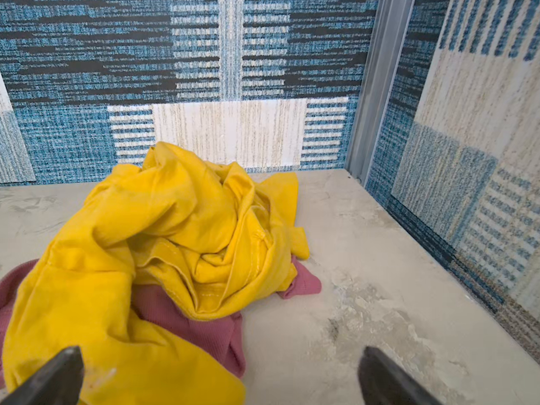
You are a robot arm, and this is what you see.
* **nearer item, the point at (535, 319) vs the point at (83, 404):** point at (83, 404)
* **measured distance the point at (83, 404) to the point at (118, 43) (centimeters):** 42.3
* **the point at (534, 61)-to-point at (118, 43) depth gap (centimeters):** 8.5
* **farther item, the point at (228, 92) vs the point at (80, 292):** point at (228, 92)
